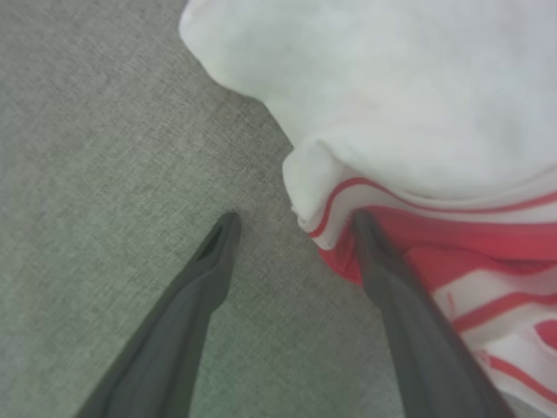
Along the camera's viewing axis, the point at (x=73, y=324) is 10.0 centimeters out.
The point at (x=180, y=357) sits 6.4 centimeters from the camera.
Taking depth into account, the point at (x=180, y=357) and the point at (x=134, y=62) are 8.6 centimeters apart.
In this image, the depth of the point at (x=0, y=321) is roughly 10.2 centimeters.
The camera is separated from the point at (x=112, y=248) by 9.7 centimeters.
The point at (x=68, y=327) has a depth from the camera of 10.0 centimeters.
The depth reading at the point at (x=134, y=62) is 9.1 centimeters.
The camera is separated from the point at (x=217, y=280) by 8.1 centimeters.
